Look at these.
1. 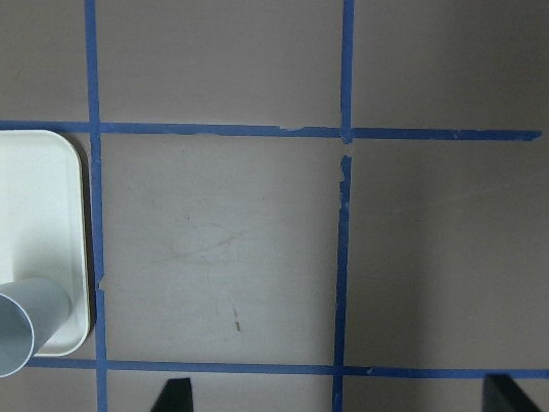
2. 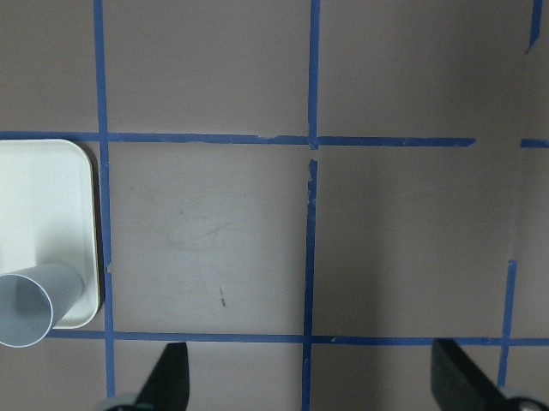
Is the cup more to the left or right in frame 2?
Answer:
left
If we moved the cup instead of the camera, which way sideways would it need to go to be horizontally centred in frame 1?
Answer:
right
